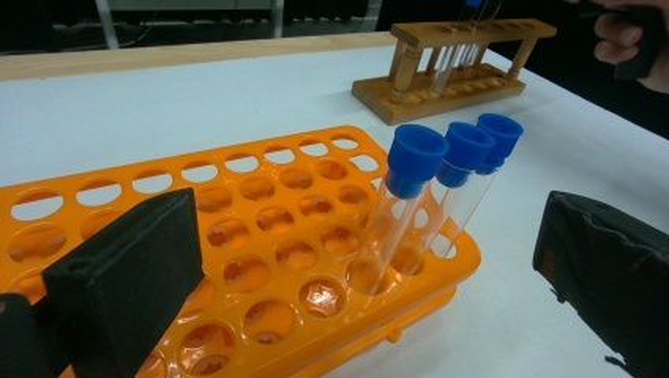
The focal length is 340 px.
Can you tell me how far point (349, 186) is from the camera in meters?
0.189

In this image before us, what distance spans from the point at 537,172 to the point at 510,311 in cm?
17.1

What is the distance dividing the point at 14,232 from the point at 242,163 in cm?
11.3

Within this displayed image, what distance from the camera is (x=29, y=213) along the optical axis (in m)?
0.198

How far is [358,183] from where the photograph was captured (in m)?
0.192

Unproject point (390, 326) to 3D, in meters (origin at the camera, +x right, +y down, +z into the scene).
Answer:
(0.026, 0.064, 0.161)

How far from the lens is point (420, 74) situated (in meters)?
0.405

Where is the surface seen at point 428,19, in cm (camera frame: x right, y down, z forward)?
(35.3, -64.2, 128.4)

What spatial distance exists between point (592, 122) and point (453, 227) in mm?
403

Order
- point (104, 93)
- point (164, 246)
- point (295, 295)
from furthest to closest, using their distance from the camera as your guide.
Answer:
point (104, 93) > point (295, 295) > point (164, 246)

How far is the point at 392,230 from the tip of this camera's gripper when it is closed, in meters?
0.016

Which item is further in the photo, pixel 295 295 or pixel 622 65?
pixel 622 65

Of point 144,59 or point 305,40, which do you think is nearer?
point 144,59

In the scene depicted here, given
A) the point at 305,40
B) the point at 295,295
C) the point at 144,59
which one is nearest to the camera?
the point at 295,295

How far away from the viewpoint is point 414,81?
388 millimetres

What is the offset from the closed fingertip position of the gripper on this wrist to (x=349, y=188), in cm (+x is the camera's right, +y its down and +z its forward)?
(-0.1, -0.8, 7.6)

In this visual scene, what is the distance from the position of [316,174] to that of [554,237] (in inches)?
5.09

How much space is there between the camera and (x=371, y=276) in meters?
0.139

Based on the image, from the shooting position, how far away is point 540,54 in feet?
2.833

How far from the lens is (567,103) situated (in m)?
0.461

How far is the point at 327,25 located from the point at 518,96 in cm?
224.3

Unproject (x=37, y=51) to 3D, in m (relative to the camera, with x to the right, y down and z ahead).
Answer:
(-1.170, -0.547, 1.339)

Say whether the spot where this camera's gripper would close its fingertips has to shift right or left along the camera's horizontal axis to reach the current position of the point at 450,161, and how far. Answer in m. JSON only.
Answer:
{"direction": "right", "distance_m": 0.031}

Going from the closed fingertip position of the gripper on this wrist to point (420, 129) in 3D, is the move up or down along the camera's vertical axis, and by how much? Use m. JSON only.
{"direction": "up", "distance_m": 0.026}

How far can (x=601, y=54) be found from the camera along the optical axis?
311 mm

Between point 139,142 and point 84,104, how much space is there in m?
0.072

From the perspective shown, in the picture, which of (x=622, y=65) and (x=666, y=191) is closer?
(x=622, y=65)
